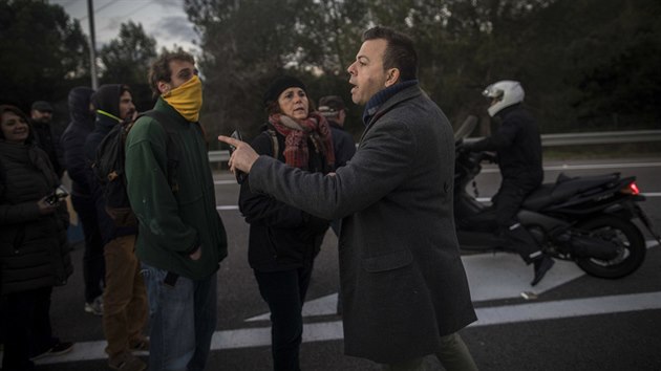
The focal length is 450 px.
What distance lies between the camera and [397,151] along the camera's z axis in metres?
1.62

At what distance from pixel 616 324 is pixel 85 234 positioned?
13.9 feet

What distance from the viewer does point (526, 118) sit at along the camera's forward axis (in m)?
4.04

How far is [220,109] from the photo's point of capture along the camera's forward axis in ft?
53.7

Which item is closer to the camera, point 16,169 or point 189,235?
point 189,235

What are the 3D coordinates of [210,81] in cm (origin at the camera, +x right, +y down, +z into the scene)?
(-456, -396, 1694)

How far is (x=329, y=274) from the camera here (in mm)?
4504

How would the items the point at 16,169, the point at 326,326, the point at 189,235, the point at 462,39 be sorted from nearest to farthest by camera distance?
the point at 189,235, the point at 16,169, the point at 326,326, the point at 462,39

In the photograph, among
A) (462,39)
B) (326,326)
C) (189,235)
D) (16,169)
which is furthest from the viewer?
(462,39)

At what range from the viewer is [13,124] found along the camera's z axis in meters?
2.89

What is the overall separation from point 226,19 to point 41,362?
59.1 feet

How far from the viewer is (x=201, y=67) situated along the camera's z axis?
705 inches

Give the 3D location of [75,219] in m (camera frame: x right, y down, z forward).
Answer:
(-3.38, 0.45, 5.91)

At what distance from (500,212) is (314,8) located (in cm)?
1723

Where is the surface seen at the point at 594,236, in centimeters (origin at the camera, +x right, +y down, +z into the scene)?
(234, 45, 396)

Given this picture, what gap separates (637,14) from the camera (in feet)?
52.0

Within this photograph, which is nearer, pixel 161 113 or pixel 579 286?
pixel 161 113

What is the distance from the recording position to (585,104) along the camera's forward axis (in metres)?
19.0

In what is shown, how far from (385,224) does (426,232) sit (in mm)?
168

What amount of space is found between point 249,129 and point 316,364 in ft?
44.9

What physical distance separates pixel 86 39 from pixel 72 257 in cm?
2785

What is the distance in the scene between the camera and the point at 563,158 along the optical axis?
12.1 meters

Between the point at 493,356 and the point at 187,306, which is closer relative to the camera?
the point at 187,306
